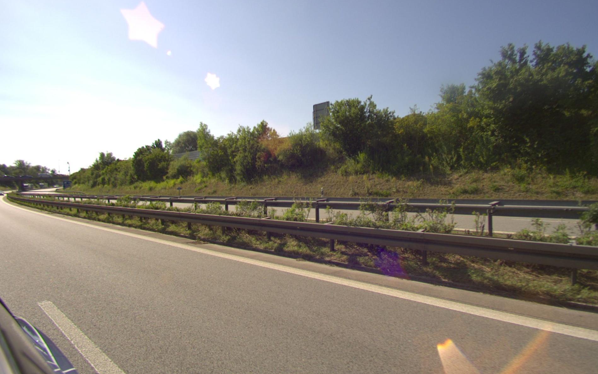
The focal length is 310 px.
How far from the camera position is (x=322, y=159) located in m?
33.4

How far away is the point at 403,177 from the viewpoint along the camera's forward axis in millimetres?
24215

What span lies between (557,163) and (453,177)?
18.1 feet

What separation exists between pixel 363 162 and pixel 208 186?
23595 millimetres

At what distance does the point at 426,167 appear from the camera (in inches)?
944

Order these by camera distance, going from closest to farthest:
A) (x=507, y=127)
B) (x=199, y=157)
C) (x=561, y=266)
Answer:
(x=561, y=266)
(x=507, y=127)
(x=199, y=157)

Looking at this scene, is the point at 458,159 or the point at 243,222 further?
the point at 458,159

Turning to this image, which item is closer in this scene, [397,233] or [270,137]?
[397,233]

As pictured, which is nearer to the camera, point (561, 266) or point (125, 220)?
point (561, 266)

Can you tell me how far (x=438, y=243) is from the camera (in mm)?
5089

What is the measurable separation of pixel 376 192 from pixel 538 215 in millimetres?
18425

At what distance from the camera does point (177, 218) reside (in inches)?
413

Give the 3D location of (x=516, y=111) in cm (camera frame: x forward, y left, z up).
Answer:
(1938, -1320, 448)

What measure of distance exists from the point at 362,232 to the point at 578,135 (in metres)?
19.7

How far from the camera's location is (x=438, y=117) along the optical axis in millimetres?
22423

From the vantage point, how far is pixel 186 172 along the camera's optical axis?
51.1 m

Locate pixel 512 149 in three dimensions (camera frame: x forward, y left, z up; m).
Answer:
(20.88, -13.95, 2.42)

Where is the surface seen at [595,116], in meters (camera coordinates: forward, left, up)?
(18.81, -17.37, 4.03)

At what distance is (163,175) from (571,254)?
195 ft

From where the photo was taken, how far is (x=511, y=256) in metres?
4.43

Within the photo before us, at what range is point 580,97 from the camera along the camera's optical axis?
56.3 ft

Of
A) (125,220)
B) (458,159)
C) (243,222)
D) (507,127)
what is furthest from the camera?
(458,159)

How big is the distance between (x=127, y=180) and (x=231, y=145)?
113 feet
